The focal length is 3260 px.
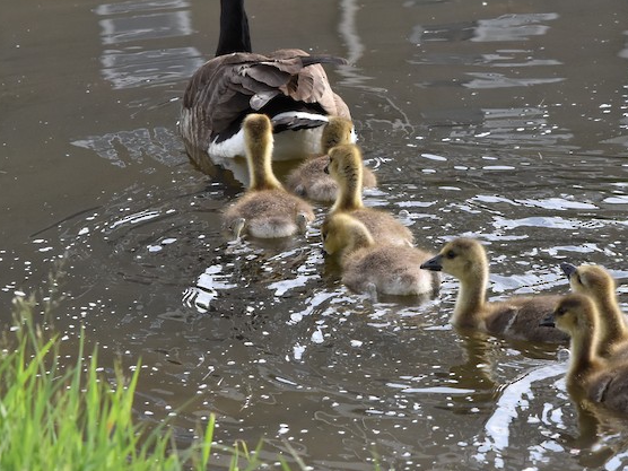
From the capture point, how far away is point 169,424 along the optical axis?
35.6 feet

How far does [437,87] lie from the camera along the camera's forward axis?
19.2 metres

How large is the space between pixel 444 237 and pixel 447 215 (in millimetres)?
486

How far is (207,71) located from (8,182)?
2.07m

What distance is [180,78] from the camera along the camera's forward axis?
2097 cm

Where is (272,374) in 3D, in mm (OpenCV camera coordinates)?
(-147, 495, 11637)

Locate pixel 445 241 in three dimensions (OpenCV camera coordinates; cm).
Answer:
(59, 3, 1457)

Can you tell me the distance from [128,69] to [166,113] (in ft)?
5.55

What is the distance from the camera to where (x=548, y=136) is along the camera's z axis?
1679cm

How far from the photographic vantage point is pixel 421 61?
20377mm

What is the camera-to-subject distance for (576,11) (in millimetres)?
21973

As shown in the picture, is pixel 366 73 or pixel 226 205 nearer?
pixel 226 205

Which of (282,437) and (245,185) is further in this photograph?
(245,185)

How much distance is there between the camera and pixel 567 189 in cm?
1512

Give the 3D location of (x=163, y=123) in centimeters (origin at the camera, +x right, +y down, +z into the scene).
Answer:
(-89, -66, 1915)

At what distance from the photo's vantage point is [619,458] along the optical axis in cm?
1025

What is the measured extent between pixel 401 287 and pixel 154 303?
1.02 metres

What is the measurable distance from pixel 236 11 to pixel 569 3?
10.5 feet

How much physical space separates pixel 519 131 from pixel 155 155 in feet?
7.20

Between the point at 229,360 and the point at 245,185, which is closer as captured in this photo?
the point at 229,360

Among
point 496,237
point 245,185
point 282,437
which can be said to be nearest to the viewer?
point 282,437

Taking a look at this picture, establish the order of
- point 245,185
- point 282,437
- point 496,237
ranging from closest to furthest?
1. point 282,437
2. point 496,237
3. point 245,185

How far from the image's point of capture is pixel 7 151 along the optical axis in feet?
58.8
